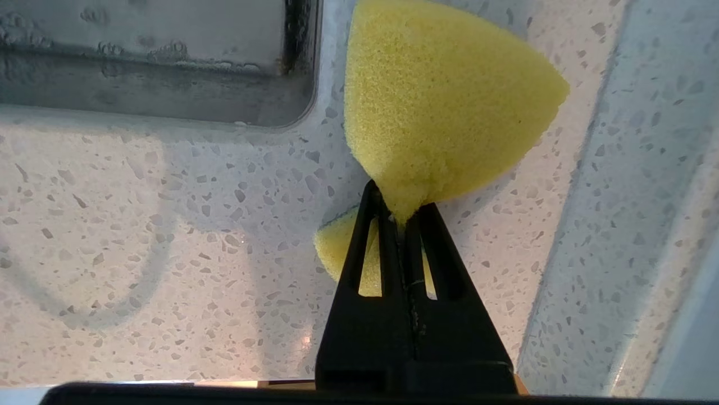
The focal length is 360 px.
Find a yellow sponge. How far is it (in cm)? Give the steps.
Location: (455, 93)
Edge pixels: (347, 142), (511, 34)
Apparent size = sqrt((511 - 347)^2 + (142 - 34)^2) = 196 px
Physical size: about 5.7 cm
Distance from the camera = focal length * physical size / apparent size = 360 * 5.7 / 196 = 10.5 cm
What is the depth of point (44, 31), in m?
0.120
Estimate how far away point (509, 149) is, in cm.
11.8
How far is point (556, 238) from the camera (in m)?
0.152
